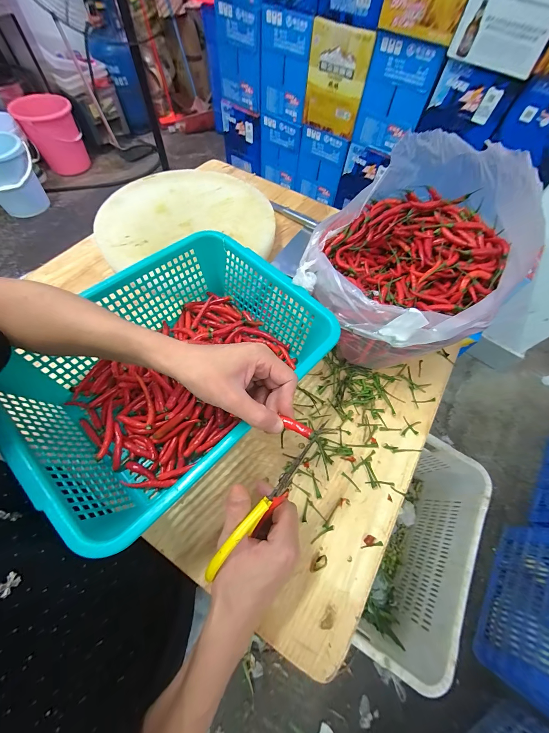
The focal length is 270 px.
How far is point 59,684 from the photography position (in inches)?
8.16

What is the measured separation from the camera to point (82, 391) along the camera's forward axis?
16.22 inches

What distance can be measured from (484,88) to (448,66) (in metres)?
0.127

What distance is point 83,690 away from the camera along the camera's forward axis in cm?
22.4

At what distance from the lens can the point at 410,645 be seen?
736 millimetres

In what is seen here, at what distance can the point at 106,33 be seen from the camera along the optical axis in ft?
5.588

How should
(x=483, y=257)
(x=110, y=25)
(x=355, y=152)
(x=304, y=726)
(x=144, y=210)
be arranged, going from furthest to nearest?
(x=110, y=25) > (x=355, y=152) > (x=304, y=726) > (x=144, y=210) > (x=483, y=257)

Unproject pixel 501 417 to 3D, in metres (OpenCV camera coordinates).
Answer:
(1.086, 0.244, 1.273)

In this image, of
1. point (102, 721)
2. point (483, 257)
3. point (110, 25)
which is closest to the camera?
point (102, 721)

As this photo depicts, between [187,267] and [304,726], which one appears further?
[304,726]

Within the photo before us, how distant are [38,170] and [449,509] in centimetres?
309.8

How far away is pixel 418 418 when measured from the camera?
0.433 m

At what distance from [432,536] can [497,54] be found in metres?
1.432

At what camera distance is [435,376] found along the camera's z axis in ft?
1.557

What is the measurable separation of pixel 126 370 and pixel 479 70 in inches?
48.60

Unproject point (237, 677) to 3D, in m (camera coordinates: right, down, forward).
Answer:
(-0.113, 0.933, 0.791)

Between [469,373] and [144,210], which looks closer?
[144,210]

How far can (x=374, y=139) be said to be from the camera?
3.469 ft

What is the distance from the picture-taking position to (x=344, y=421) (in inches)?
16.66

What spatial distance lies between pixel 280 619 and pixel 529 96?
134.2 centimetres

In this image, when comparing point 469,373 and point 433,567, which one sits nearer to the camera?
point 433,567

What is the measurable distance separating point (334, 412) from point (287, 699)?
0.987 m

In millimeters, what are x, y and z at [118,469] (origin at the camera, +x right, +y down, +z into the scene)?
(-215, 142, 368)
